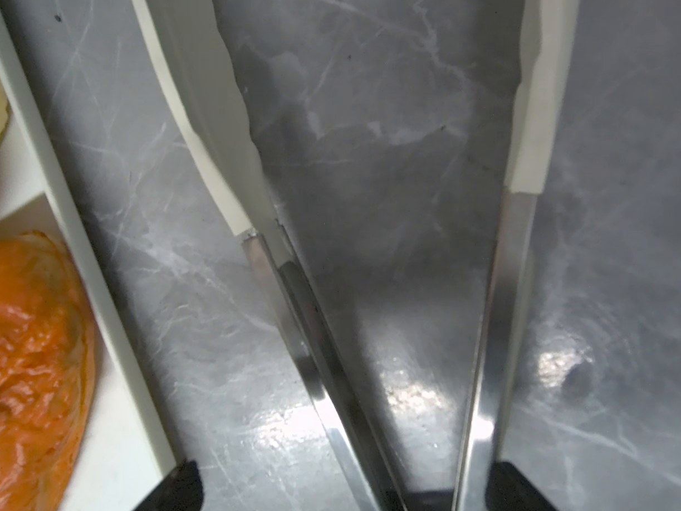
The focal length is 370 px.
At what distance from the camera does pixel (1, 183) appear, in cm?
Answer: 14.7 cm.
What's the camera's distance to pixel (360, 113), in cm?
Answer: 11.3 cm.
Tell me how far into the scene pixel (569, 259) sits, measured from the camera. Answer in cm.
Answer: 10.5 cm.
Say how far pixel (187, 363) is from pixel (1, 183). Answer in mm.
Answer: 99 mm.
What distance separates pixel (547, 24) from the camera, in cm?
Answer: 7.1 cm.
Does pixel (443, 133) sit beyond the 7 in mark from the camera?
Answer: No.
